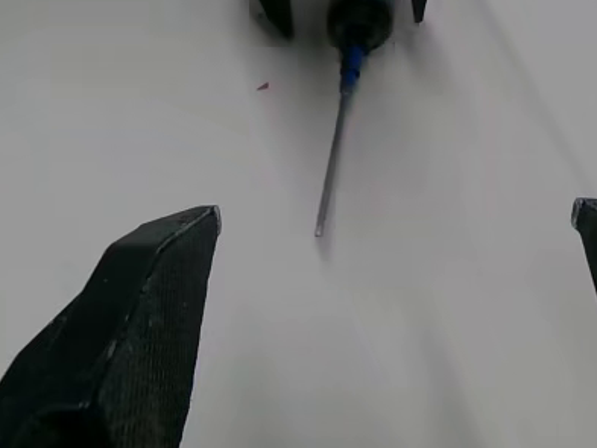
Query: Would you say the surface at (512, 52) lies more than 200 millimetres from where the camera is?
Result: yes
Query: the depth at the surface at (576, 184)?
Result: about 297 millimetres
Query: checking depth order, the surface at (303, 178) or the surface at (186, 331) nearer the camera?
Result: the surface at (186, 331)
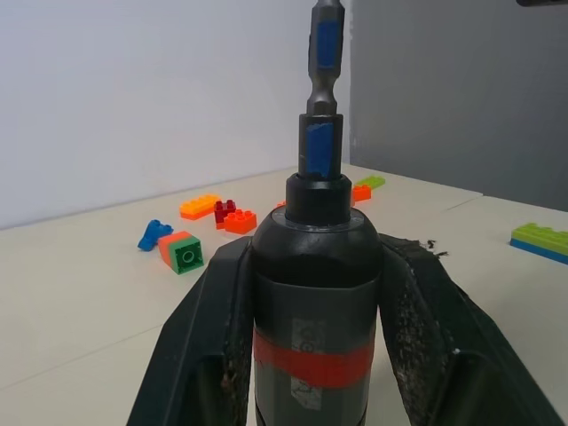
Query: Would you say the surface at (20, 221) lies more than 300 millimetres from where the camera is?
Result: yes
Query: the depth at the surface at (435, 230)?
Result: about 452 millimetres
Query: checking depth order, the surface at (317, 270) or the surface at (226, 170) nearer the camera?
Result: the surface at (317, 270)
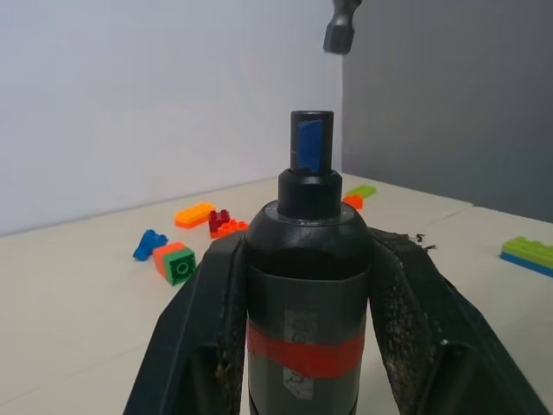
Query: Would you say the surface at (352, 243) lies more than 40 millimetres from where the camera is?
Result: yes
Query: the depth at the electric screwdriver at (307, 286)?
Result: about 79 millimetres
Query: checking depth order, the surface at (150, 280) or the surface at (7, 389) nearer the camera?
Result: the surface at (7, 389)
